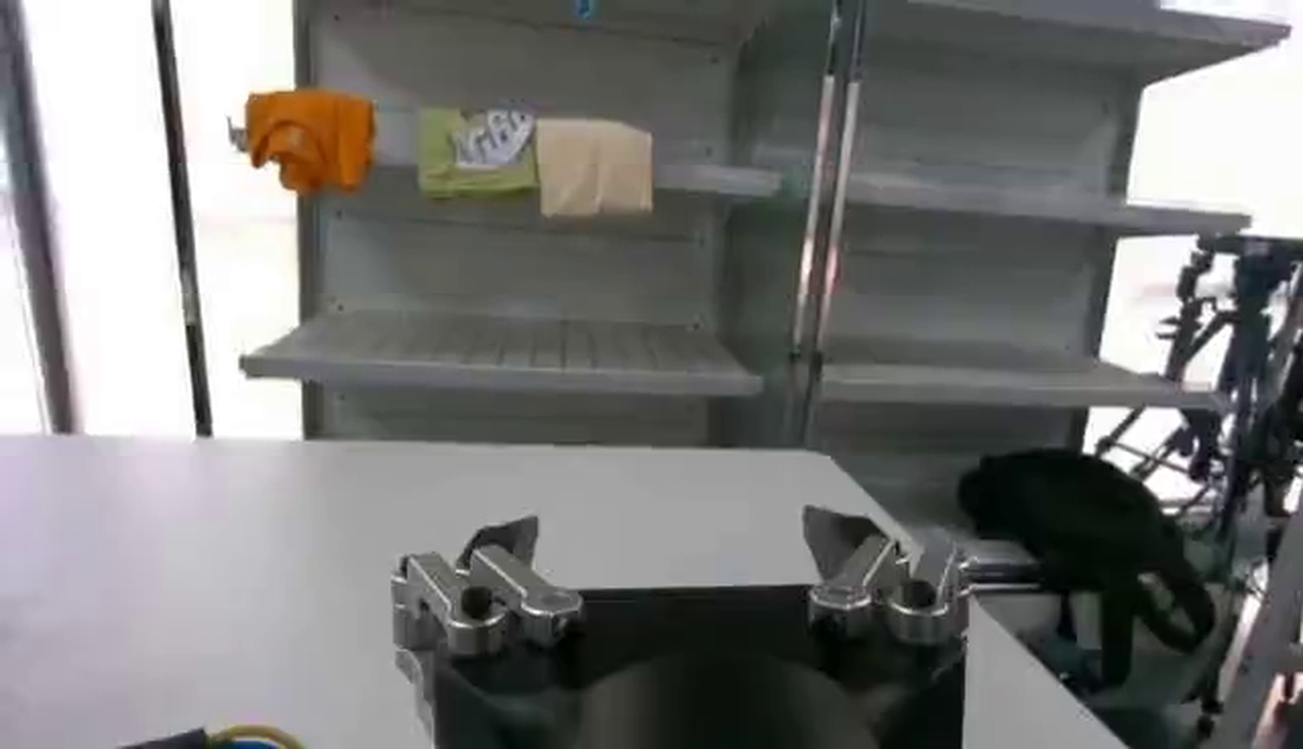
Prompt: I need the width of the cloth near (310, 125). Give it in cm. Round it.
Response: 18 cm wide.

